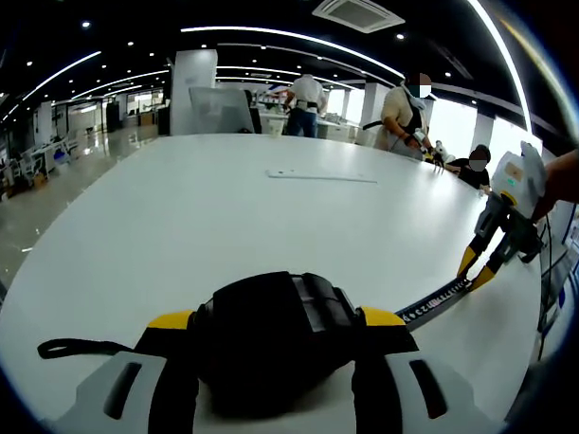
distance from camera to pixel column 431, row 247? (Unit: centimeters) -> 27.8 centimeters
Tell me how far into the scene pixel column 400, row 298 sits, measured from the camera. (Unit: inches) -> 7.3 inches
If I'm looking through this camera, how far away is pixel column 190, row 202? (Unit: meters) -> 0.298 meters
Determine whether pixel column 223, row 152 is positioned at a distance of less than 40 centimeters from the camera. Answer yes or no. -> no
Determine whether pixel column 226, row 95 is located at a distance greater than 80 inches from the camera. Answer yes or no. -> no
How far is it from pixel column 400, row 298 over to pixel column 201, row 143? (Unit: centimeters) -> 77.9 centimeters
